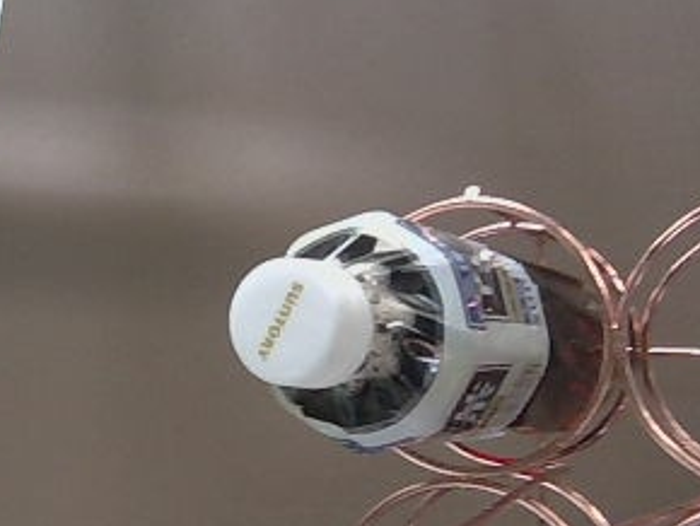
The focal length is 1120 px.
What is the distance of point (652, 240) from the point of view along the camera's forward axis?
55.5cm

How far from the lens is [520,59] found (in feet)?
1.918

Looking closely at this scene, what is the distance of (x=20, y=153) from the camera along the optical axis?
636 mm

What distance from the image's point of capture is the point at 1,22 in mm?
653

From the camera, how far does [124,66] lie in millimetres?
632

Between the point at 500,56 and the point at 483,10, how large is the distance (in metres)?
0.027

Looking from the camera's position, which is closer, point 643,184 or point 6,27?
point 643,184

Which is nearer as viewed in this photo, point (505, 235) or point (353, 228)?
point (353, 228)

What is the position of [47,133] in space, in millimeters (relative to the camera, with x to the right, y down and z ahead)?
(-172, -74, 635)

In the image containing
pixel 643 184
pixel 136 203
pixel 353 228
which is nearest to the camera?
pixel 353 228

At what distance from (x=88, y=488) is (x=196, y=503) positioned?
6.2 cm

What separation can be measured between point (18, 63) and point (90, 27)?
48 millimetres

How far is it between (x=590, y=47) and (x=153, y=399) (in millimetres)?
290

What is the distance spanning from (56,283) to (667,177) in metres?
0.327

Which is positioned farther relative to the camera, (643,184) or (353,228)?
(643,184)

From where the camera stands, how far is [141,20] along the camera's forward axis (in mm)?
635

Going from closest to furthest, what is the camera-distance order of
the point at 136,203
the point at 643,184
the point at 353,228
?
the point at 353,228, the point at 643,184, the point at 136,203

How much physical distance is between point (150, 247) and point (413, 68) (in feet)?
0.558

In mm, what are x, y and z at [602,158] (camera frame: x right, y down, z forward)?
(124, -52, 567)

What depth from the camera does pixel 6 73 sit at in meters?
0.647

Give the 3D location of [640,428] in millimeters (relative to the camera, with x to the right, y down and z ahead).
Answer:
(138, 79, 541)

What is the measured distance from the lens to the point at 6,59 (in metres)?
0.649

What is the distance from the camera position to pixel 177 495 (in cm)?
58.2
